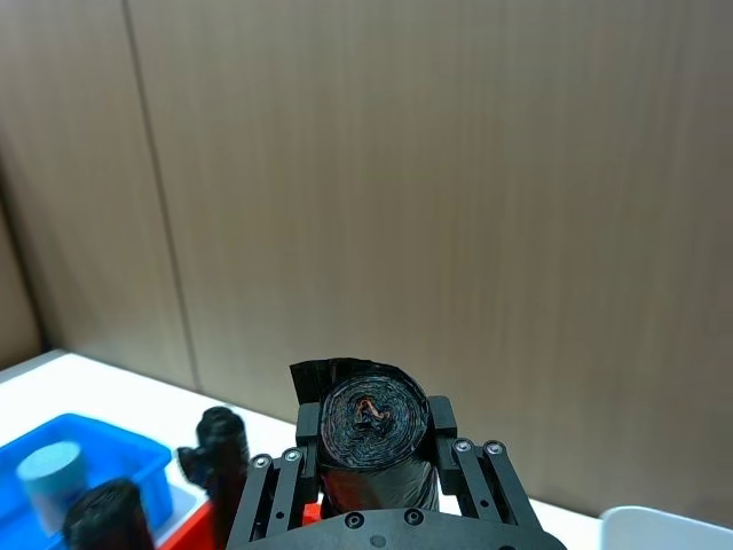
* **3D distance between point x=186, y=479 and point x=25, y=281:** 70.1 cm.
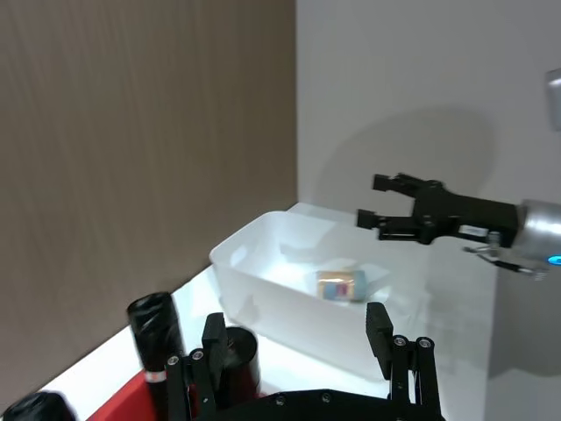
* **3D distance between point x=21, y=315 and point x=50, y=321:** 3.9 cm.
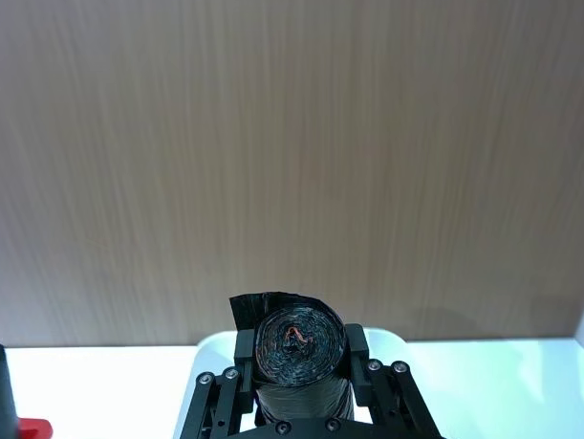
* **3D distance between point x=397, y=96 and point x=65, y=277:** 42.4 cm.
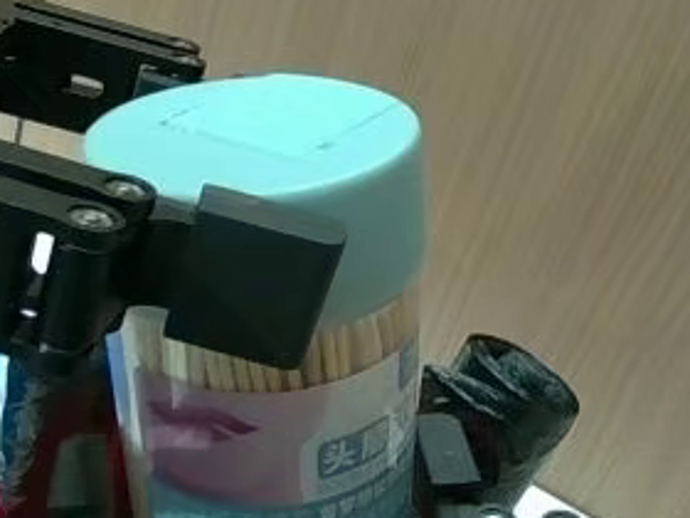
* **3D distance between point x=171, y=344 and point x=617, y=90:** 42.1 cm.
